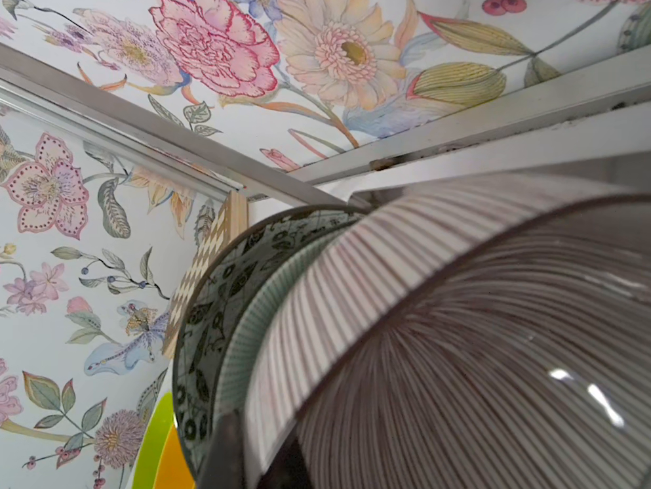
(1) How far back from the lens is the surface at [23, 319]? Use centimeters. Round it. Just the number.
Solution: 69
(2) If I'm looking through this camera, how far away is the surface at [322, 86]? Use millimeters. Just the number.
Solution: 378
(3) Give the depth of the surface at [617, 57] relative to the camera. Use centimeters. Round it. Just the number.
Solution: 24
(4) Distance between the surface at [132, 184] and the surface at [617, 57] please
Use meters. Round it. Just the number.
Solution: 0.73
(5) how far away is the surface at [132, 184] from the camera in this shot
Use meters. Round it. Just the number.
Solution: 0.77
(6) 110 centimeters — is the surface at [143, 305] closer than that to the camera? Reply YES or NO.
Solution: YES
